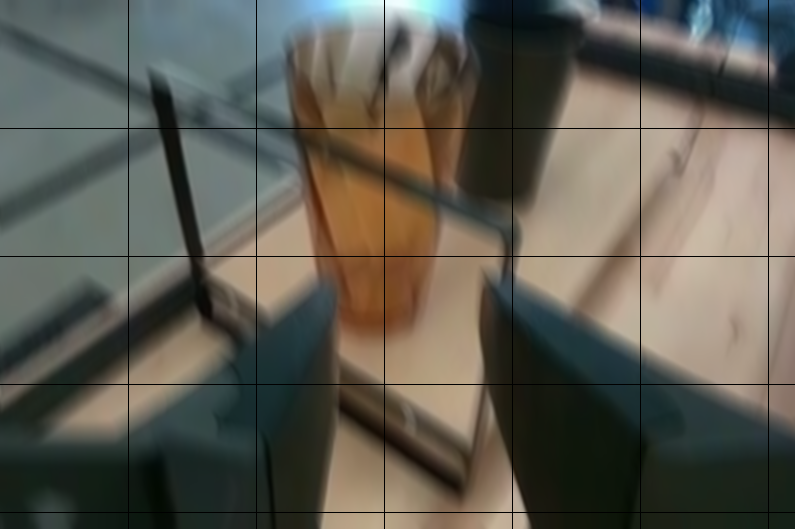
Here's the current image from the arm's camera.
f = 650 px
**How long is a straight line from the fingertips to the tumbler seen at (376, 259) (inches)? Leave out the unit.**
8.5

